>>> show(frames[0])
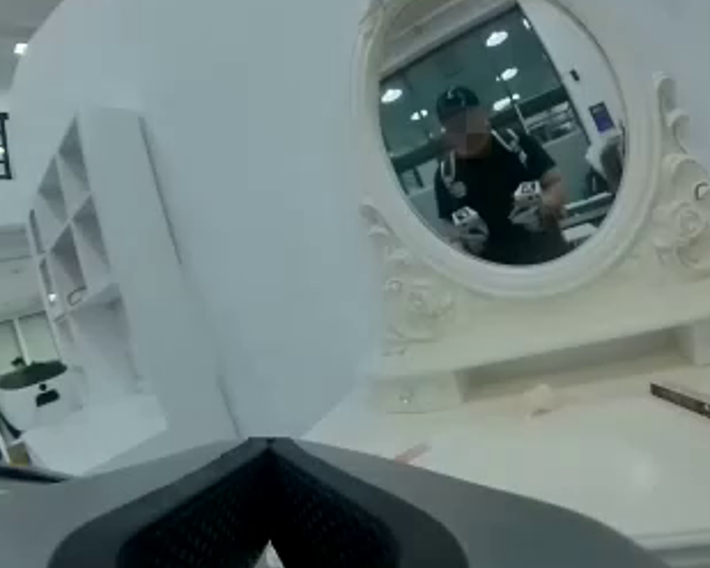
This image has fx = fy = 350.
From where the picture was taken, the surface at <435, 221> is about 71 centimeters away.
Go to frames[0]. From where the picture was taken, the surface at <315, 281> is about 89 centimeters away.
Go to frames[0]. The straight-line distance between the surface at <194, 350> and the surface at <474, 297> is 90 centimeters.
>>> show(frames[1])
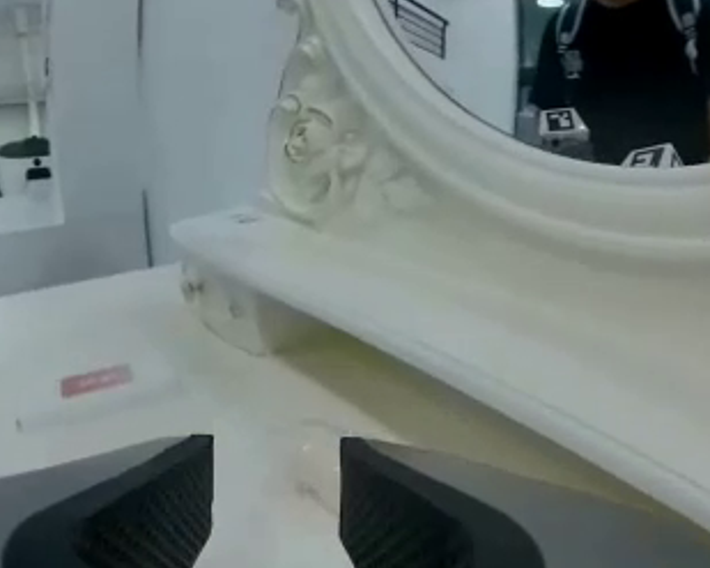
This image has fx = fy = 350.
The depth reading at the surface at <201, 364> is 28 centimeters.
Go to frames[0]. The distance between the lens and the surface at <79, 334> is 124 centimeters.
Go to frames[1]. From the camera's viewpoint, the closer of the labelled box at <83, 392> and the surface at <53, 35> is the labelled box at <83, 392>.
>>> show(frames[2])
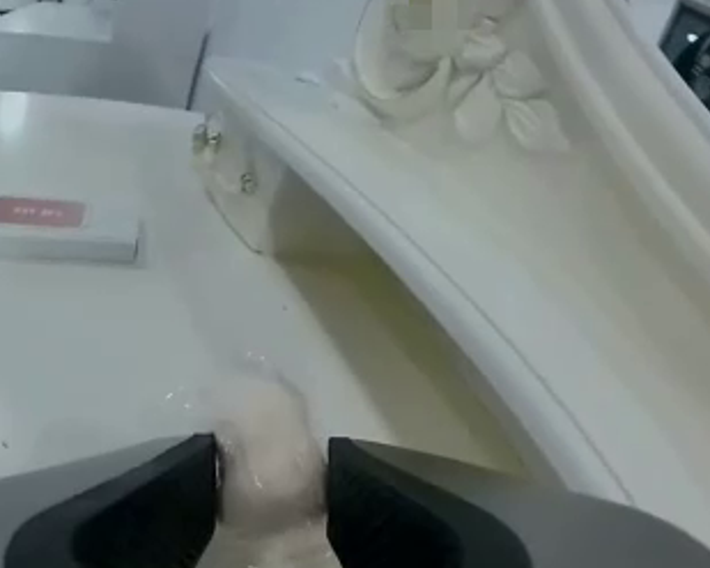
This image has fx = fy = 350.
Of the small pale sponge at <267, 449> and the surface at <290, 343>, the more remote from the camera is the surface at <290, 343>.
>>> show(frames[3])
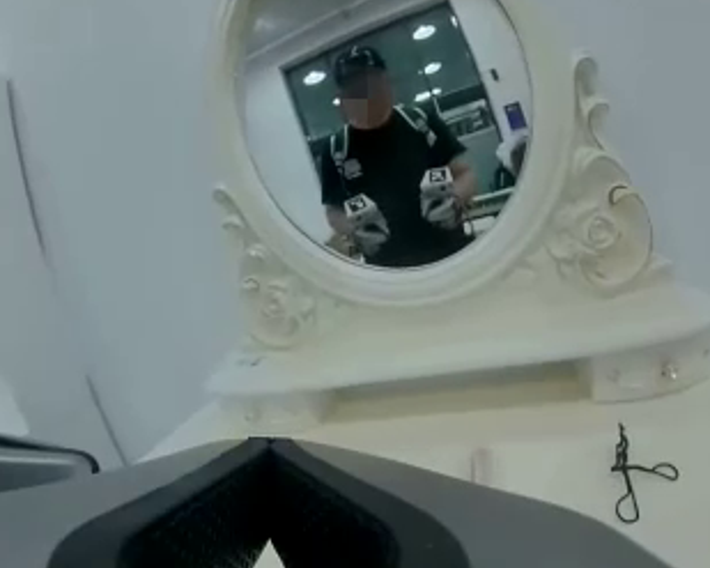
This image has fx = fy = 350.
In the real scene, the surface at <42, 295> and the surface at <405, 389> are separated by 103 centimeters, point to point.
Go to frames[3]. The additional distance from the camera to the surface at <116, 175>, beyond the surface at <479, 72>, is 20 centimeters.
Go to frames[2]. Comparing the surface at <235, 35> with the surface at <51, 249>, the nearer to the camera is the surface at <51, 249>.
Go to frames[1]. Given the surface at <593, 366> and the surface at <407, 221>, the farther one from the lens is the surface at <407, 221>.
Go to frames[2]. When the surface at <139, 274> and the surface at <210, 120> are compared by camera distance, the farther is the surface at <210, 120>.
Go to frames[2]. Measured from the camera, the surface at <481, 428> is 20 centimeters away.
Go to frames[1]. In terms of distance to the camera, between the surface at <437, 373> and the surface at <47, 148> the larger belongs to the surface at <47, 148>.
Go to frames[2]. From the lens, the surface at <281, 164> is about 19 centimeters away.
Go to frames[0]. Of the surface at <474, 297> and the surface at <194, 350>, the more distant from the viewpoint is the surface at <194, 350>.
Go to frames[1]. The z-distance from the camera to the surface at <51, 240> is 72 centimeters.
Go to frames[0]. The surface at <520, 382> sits 63 centimeters from the camera.
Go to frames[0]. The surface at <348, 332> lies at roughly 87 centimeters from the camera.
